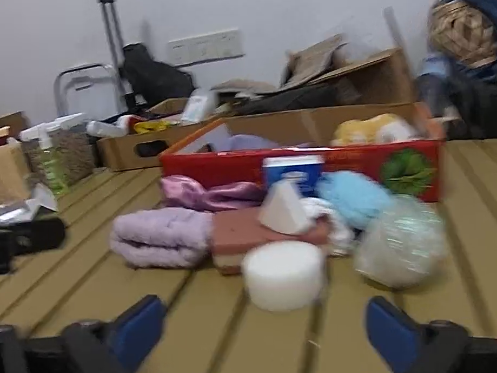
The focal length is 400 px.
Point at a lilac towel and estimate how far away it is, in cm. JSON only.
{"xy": [166, 237], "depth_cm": 34.5}
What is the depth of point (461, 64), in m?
0.894
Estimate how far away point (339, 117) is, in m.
0.606
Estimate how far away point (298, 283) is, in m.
0.280
